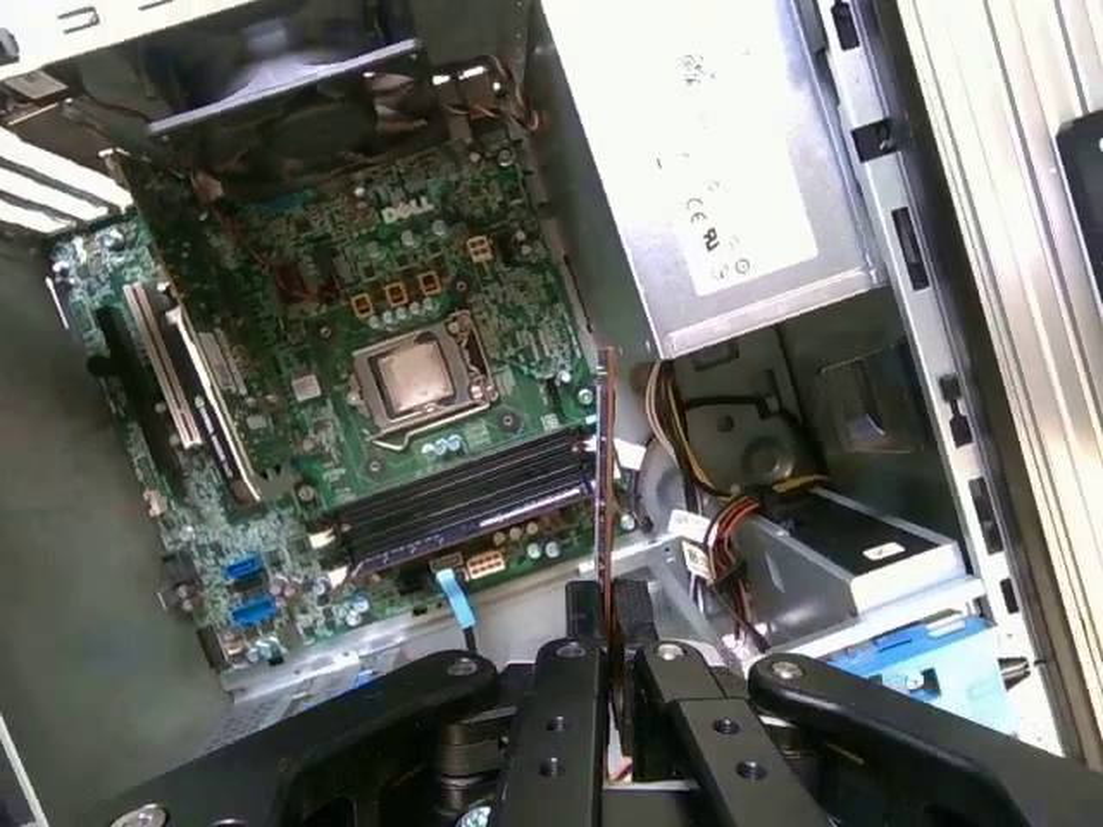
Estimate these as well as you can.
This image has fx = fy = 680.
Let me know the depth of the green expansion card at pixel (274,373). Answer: Maybe 35.6 cm.
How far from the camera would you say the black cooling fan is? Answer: Its depth is about 21.8 cm.
